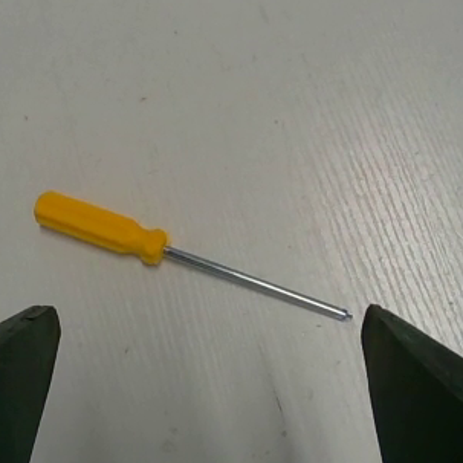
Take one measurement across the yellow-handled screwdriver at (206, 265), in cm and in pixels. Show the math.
Physical span: about 16.4 cm
Endpoints: (35, 204), (352, 317)
Span in the image = sqrt((352 - 35)^2 + (317 - 204)^2) = 337 px
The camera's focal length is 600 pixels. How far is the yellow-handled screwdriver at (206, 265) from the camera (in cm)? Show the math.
Distance from the camera = focal length * physical span / span in the image = 600 * 16.4 / 337 = 29.2 cm
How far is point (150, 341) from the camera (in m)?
0.294
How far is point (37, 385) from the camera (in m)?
0.138
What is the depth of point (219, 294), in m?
0.294
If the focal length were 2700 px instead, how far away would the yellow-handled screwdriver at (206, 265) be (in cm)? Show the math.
Distance from the camera = focal length * physical span / span in the image = 2700 * 16.4 / 337 = 131.4 cm
